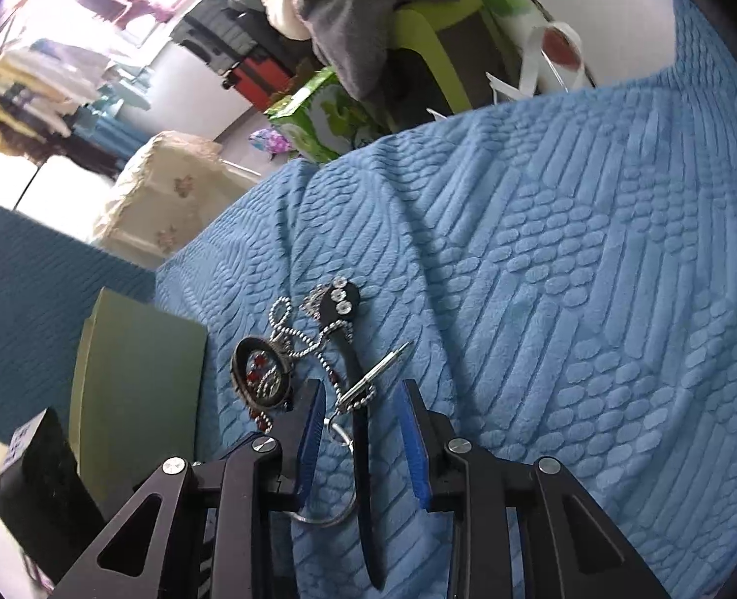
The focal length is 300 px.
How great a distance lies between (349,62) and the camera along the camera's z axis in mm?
393

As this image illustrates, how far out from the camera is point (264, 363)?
0.632ft

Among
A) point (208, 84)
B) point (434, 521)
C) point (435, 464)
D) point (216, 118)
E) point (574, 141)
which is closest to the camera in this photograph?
point (435, 464)

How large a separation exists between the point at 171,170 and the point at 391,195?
627 mm

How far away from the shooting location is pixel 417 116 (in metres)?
0.611

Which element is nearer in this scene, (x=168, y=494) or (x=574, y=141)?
(x=168, y=494)

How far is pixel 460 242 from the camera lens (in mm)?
155

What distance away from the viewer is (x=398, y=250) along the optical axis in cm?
17.3

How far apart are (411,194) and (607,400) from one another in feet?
0.526

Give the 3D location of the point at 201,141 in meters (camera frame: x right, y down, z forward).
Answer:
(-0.428, -0.418, 0.622)

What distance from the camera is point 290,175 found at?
0.268 meters

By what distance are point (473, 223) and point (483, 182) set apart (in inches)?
1.16

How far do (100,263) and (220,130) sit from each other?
2.077 m

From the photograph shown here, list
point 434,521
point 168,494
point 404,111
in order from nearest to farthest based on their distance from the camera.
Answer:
point 168,494, point 434,521, point 404,111

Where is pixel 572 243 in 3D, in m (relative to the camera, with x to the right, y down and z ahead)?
(0.103, -0.029, 0.125)

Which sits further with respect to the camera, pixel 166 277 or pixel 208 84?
pixel 208 84

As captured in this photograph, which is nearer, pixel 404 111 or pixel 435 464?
pixel 435 464

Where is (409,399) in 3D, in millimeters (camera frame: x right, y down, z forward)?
(15, 36, 104)

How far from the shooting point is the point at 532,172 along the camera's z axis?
14.8cm

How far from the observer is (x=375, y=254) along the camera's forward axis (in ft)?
0.590

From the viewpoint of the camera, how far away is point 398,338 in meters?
0.153

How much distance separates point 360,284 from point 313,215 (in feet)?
0.265

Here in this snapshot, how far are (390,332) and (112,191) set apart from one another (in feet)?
2.349
